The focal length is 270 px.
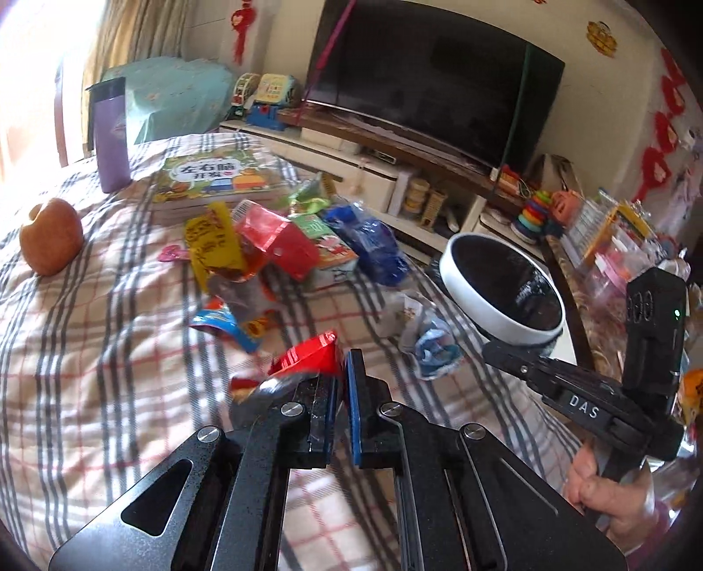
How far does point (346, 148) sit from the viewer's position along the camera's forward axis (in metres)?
1.18

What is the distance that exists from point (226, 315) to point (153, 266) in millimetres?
114

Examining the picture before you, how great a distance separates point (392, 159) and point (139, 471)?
1370mm

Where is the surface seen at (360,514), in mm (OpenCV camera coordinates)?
(14, 137, 122)

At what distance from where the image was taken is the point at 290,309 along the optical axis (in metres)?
0.23

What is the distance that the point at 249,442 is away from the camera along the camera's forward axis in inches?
2.43

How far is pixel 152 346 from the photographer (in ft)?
0.56

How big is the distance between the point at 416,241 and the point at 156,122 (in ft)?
5.08

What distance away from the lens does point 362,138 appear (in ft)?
3.54

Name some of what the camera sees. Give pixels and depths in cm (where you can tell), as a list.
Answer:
- blue bag (374,246): 26.1 cm
- red snack wrapper (308,355)
- green carton (327,246): 25.5 cm
- picture book (215,175): 33.6 cm
- bin (457,272): 28.9 cm
- yellow wrapper (213,246): 19.1 cm

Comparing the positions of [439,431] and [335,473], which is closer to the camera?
[439,431]

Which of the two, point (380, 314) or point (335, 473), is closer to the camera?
point (335, 473)

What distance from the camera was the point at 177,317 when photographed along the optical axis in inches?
7.76

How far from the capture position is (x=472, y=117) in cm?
92.4

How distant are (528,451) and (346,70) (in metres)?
1.57

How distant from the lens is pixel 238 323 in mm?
188

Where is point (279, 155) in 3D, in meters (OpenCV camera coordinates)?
(-0.310, -0.703, 1.285)

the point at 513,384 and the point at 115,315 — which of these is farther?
the point at 513,384
